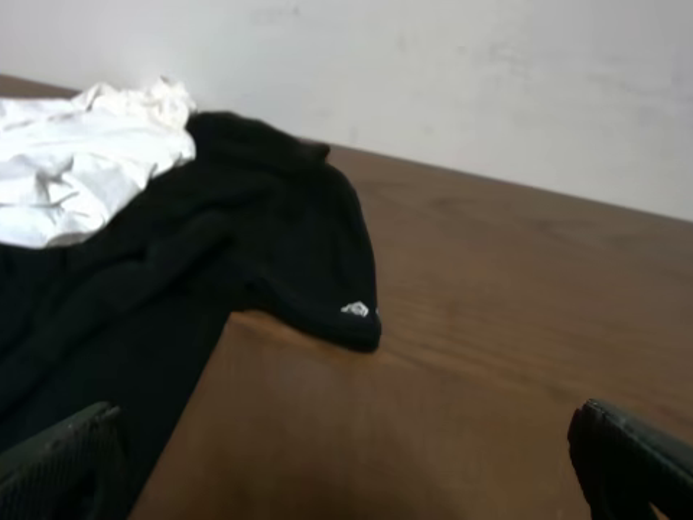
| range to point (618, 403) | 32.0cm |
| camera proximity point (303, 81) vs point (474, 252) | point (474, 252) |
| point (608, 202) camera distance | 60.1cm |
| depth reading for point (175, 59) | 56.8cm |
| Euclidean point (474, 252)–point (469, 254) | 0.9cm |
| point (520, 236) camera distance | 49.0cm |
| point (469, 254) camera distance | 44.1cm |
